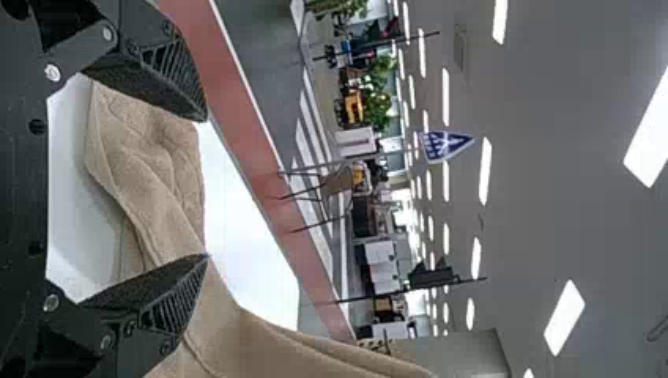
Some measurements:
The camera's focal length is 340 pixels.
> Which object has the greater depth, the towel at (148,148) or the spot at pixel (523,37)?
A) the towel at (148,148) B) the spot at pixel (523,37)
B
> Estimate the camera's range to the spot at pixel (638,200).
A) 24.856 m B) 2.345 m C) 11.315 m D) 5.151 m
B
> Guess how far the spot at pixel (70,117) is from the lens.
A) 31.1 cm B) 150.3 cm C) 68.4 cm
A
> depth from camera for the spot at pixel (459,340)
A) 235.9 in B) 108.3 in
A
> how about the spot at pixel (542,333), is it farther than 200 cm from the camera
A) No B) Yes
B
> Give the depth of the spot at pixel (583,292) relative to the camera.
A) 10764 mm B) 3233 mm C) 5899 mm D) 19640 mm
B
